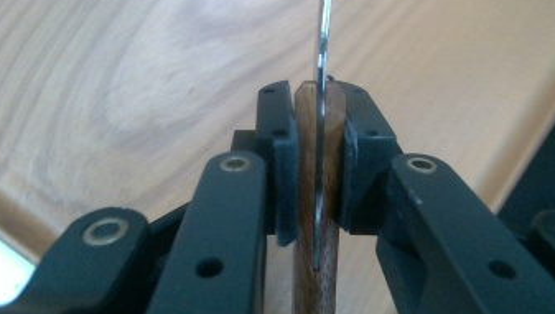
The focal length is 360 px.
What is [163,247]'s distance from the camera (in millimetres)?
73

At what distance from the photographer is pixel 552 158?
0.575ft

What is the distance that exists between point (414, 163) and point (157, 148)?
0.309 feet

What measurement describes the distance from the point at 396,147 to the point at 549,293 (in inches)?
1.64

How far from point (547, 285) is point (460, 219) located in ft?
0.053

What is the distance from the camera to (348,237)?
0.492ft

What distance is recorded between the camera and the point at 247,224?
0.208 ft

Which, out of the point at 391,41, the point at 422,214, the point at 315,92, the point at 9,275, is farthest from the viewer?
the point at 391,41

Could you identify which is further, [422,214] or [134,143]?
[134,143]

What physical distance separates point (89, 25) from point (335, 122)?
10.3 cm

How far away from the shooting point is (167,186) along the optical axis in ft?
0.446

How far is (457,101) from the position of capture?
164 mm

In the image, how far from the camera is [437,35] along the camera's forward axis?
0.164m

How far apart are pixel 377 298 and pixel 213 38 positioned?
12.7cm

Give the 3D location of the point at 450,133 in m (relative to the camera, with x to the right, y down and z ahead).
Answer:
(0.080, -0.011, 0.163)

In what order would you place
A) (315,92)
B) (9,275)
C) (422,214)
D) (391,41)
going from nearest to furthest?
1. (422,214)
2. (315,92)
3. (9,275)
4. (391,41)

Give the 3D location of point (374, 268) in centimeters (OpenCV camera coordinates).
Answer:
(4.1, 4.7, 15.2)

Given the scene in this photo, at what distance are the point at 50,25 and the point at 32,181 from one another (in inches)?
2.25

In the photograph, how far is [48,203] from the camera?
12.7 cm

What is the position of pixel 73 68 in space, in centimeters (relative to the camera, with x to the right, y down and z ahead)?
(-7.5, -3.3, 13.1)

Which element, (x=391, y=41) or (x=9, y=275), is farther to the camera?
(x=391, y=41)

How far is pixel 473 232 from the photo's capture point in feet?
0.200

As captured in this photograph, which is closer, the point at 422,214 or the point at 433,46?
the point at 422,214
